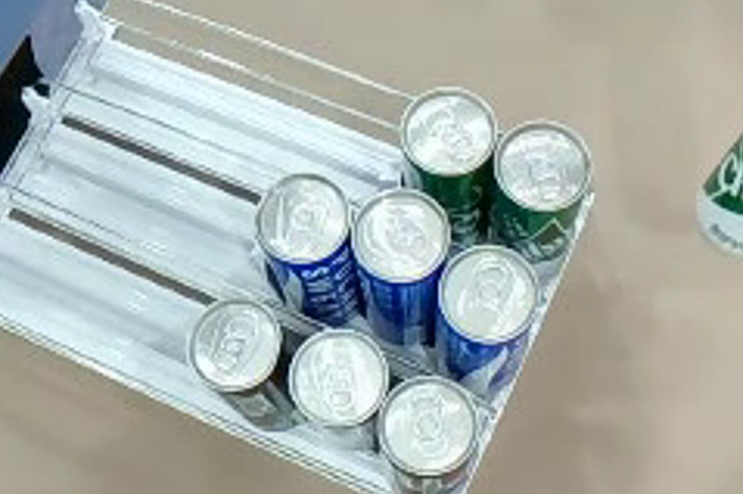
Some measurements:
Which side of the blue can seen at x=396, y=228 needs a block so the green can seen at x=542, y=175 can't slide sideways into it, left or right, from the camera's view?
Answer: right
In the camera image, which way should you not move to go from the green can seen at x=542, y=175 toward the blue can seen at x=396, y=228, left or right?
Answer: right
